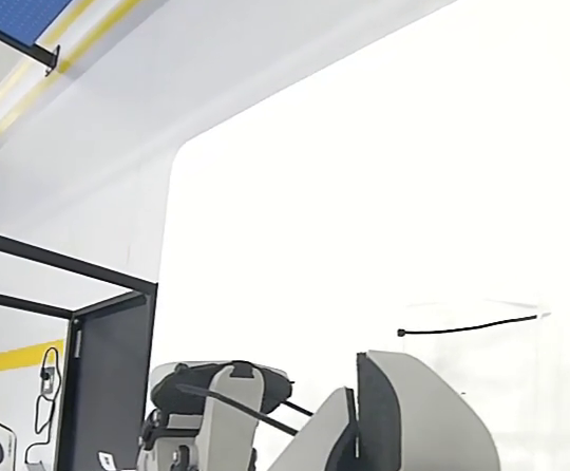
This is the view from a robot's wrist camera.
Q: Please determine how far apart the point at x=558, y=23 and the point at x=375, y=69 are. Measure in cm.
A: The distance is about 17.1 centimeters.
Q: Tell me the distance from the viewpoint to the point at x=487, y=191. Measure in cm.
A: The camera is 37.3 centimeters from the point at x=487, y=191.
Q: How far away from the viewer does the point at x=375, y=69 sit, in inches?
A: The camera is 19.9 inches from the point at x=375, y=69.
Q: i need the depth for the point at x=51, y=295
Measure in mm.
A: The depth is 2515 millimeters.
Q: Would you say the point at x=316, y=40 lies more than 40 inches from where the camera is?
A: yes
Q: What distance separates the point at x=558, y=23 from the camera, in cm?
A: Depth: 38.3 centimeters.
